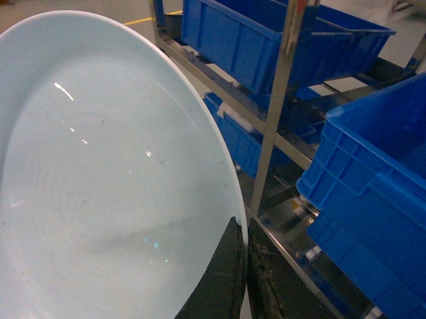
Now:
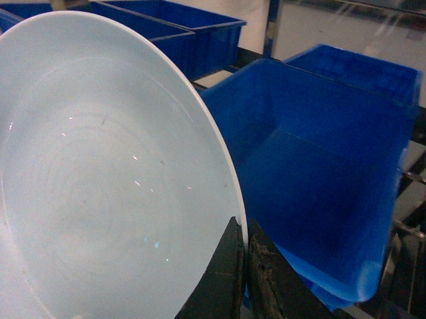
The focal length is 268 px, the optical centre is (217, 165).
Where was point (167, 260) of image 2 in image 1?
moved
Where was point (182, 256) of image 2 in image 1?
moved
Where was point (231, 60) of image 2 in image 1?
[366, 69]
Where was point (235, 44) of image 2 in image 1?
[377, 53]
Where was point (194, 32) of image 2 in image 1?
[351, 33]
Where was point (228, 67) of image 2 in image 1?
[357, 75]
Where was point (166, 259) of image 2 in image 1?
moved
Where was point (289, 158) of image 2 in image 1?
out of view
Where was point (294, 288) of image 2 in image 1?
on the gripper
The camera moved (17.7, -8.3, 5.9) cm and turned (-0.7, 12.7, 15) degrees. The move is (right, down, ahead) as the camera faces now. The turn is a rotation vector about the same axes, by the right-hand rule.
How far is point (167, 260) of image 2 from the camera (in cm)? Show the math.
Match in image 1: it moved, so can't triangulate
Depth by eye ≈ 11.8 cm
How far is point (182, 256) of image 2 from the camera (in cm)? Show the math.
Match in image 1: it moved, so can't triangulate
Depth by eye ≈ 11.5 cm
